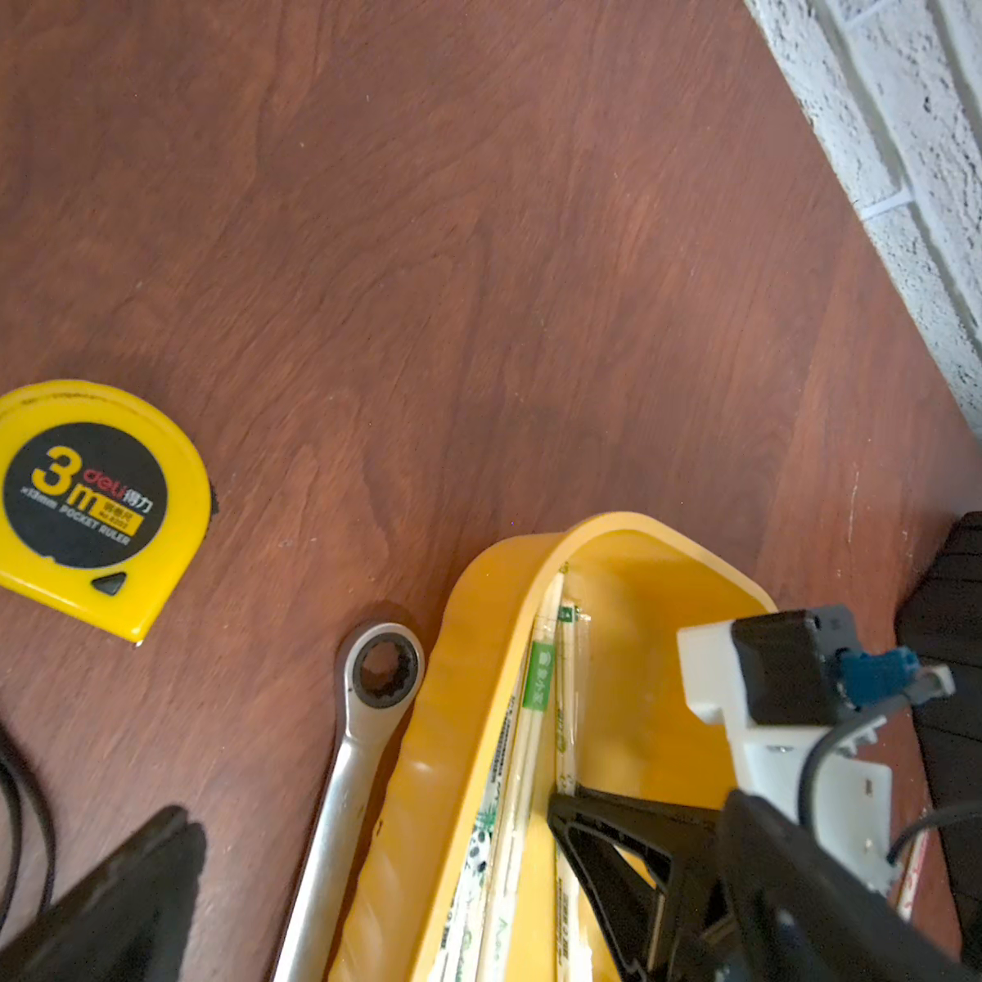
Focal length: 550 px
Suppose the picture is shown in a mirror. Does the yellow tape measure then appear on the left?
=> no
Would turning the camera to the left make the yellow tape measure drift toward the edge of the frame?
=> no
